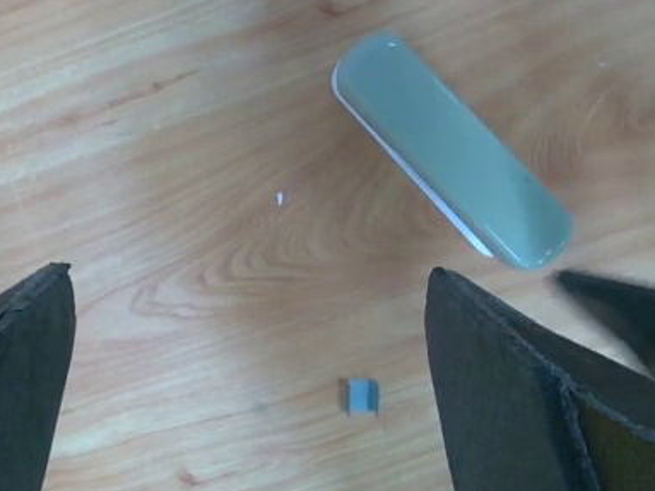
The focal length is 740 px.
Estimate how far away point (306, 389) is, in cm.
31.8
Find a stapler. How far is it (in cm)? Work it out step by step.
Pixel: (448, 173)
Edges: (349, 49), (550, 260)
Size in the image = sqrt((550 - 349)**2 + (260 - 49)**2) = 291 px
True size ~ 10.3 cm
Depth = focal length * true size / size in the image = 740 * 10.3 / 291 = 26.2 cm
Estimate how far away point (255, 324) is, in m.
0.31
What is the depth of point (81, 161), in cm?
30.4
